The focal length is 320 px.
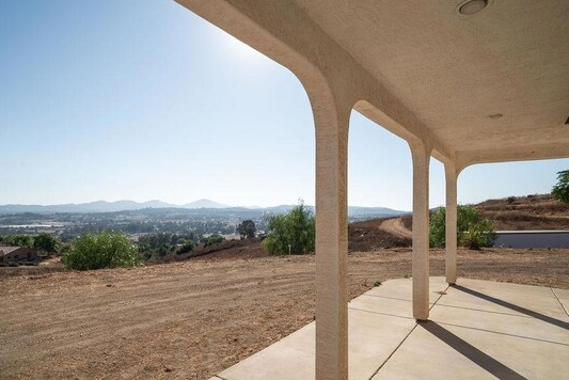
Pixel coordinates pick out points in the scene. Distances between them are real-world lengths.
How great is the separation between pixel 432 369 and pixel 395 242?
22.2 m

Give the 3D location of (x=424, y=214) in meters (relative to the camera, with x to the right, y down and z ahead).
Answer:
(2.33, 0.42, 5.32)

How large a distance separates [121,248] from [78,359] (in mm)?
14513

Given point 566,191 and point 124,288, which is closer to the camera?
point 124,288

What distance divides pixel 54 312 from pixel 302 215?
18433 millimetres

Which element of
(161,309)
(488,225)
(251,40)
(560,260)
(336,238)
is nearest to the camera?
(251,40)

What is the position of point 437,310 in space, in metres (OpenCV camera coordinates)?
(2.84, 2.25, 5.86)

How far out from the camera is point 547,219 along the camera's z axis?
31973 millimetres

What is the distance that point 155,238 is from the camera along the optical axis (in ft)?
238

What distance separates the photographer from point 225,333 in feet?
16.2

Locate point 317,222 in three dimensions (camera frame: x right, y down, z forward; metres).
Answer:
(0.29, 0.30, 2.85)

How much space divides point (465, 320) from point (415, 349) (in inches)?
67.6

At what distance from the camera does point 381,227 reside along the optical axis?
32253 millimetres

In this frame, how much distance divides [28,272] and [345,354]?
10.9 m

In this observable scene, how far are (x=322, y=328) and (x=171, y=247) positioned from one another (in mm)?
56924

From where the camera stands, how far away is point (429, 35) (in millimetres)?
2719

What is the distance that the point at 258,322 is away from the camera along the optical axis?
17.7 ft

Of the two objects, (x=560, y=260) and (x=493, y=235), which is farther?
(x=493, y=235)

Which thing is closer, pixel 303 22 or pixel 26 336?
pixel 303 22

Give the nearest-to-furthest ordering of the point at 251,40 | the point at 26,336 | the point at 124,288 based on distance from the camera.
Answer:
the point at 251,40, the point at 26,336, the point at 124,288

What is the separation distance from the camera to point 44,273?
9028mm

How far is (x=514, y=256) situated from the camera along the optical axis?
502 inches

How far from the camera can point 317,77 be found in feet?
8.72
